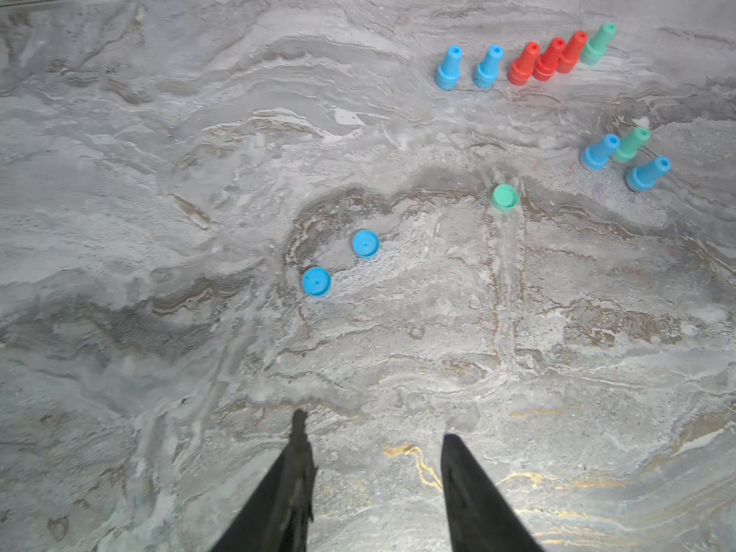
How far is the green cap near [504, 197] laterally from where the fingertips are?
Roughly 5.2 inches to the right for the green cap near [504, 197].
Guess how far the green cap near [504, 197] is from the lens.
I'd say 13.3 inches.
